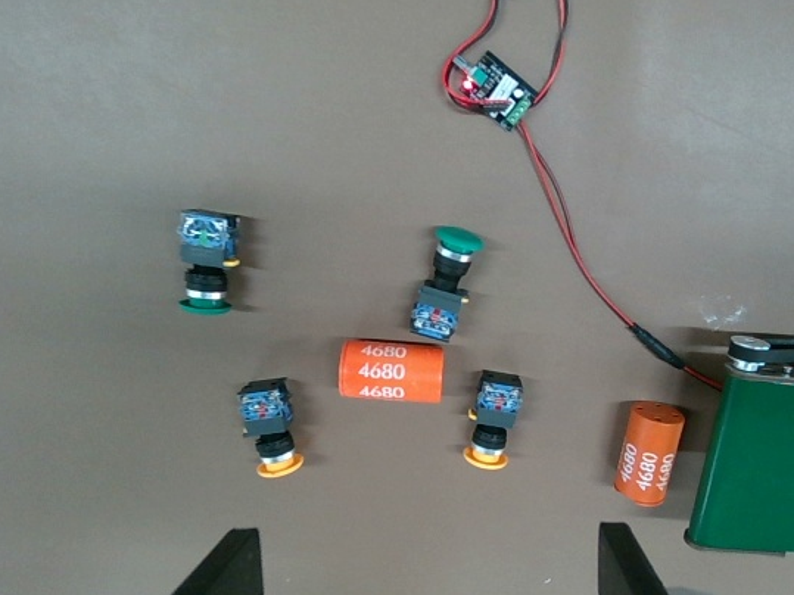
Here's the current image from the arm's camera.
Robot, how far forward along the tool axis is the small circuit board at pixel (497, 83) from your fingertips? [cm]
27.2 centimeters
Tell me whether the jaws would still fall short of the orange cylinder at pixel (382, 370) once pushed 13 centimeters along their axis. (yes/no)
Yes
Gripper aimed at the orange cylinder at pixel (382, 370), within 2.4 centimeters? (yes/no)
No
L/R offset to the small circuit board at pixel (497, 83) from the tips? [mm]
30 millimeters to the right
